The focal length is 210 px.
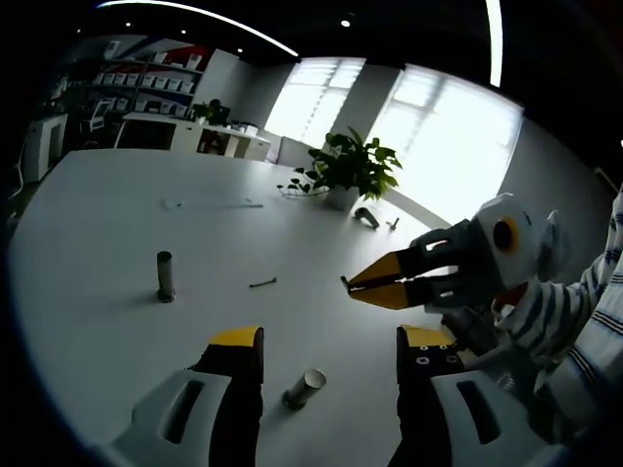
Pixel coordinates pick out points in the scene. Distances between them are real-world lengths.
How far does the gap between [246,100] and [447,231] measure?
562.6 cm

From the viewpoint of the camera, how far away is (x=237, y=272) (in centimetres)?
32.0

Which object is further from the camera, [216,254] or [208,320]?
[216,254]

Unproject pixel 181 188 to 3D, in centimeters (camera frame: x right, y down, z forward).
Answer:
(-36.6, -12.7, 49.4)

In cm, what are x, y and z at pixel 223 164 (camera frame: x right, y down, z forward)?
(-40.2, -31.2, 85.7)

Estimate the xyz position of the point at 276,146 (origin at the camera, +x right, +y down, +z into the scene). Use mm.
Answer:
(-673, -1646, 3711)

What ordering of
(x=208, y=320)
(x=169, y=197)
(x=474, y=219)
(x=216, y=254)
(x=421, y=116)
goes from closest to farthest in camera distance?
1. (x=474, y=219)
2. (x=208, y=320)
3. (x=216, y=254)
4. (x=169, y=197)
5. (x=421, y=116)

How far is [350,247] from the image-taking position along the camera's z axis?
0.593 m

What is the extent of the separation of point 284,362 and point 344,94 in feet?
11.707

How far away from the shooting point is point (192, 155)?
814mm

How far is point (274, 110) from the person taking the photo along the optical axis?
147.78 inches

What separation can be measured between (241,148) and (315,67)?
2.165m

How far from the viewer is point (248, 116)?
4259 mm

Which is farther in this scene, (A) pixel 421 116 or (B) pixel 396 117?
(B) pixel 396 117

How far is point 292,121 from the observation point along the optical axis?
11.415ft

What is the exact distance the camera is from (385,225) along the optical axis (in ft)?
3.374

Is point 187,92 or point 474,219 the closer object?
point 474,219

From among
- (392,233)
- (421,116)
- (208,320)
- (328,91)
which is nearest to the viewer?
(208,320)

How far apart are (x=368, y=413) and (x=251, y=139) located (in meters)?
3.297

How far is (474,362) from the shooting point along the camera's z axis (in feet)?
0.628

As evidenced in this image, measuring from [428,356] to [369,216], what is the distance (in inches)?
33.44

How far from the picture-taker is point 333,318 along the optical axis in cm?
31.2

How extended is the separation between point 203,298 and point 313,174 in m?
0.672
